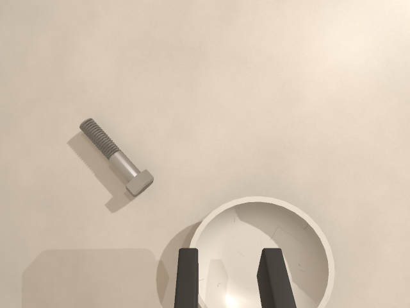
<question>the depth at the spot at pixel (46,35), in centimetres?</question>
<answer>That's 17.8 centimetres.</answer>
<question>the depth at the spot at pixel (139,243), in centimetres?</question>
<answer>That's 17.3 centimetres.</answer>
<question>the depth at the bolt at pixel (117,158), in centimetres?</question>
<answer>That's 16.1 centimetres.</answer>
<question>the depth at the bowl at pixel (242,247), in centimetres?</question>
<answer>That's 16.1 centimetres.</answer>
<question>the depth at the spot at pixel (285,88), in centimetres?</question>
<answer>That's 15.9 centimetres.</answer>
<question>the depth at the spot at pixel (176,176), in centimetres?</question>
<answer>That's 16.9 centimetres.</answer>
